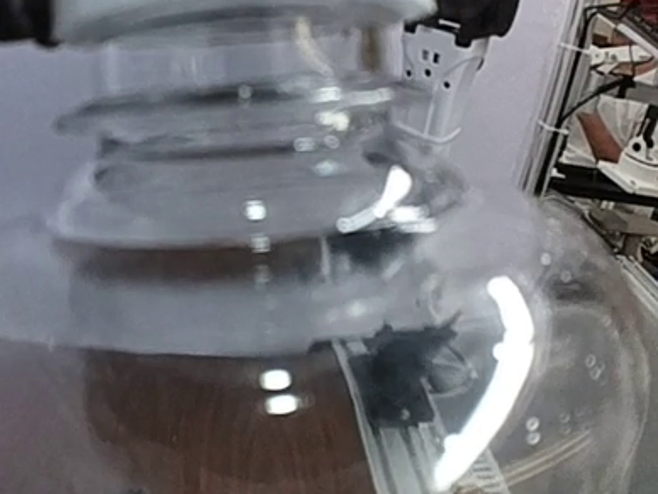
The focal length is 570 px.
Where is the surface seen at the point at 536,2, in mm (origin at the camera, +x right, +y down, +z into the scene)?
(271, -308, 654)

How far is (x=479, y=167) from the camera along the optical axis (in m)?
0.76

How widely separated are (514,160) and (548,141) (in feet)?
0.18

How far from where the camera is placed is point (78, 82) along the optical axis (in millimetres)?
621

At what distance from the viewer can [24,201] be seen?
68.7cm

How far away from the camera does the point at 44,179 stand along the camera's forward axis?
0.68m

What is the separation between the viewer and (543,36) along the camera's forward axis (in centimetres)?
67.8

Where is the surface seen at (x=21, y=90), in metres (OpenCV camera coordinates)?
(-0.378, -0.189, 0.613)

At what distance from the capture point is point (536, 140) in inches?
29.42

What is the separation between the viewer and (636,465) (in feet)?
1.62

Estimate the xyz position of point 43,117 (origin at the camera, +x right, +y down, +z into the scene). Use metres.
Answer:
(-0.355, -0.158, 0.635)

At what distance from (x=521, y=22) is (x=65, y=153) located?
60.8 centimetres

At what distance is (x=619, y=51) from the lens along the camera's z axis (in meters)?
0.69

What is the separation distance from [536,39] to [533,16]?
0.03 metres

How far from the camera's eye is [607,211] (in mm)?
1225
